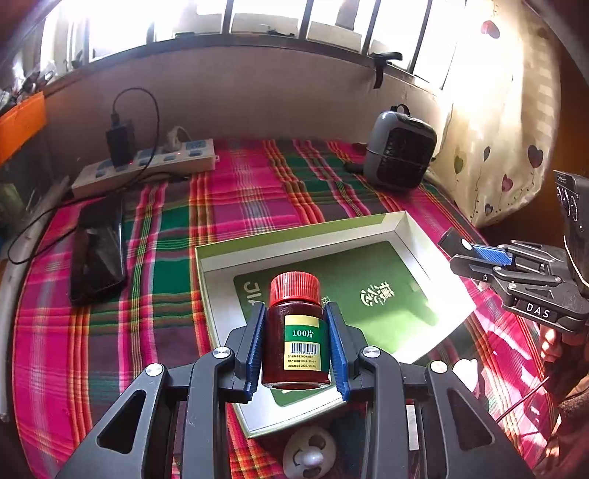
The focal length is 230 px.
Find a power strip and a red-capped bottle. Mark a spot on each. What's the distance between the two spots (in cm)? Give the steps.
Power strip: at (195, 157), depth ≈ 28.9 cm
Red-capped bottle: at (295, 330), depth ≈ 9.1 cm
Gap in the image plane ≈ 22.2 cm
Depth gap = 28.9 − 9.1 = 19.8 cm
Straight-line distance = √(gap in the image plane² + depth gap²) = √(22.2² + 19.8²) = 29.7 cm
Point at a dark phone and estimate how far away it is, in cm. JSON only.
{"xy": [99, 257], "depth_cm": 17.2}
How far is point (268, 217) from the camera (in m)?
0.258
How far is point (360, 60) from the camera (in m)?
0.326
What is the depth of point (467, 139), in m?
0.401
